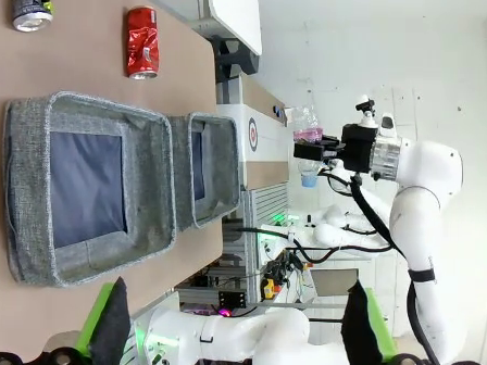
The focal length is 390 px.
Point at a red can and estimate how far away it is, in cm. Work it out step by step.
Pixel: (142, 34)
Opposite edges: (127, 42), (158, 42)
Apparent size = 158 - 127 = 31 px
Real size ~ 5.4 cm
Distance = focal length * real size / apparent size = 390 * 5.4 / 31 = 67.9 cm
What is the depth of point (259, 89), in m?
2.271
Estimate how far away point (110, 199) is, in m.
0.608
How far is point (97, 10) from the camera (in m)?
0.574
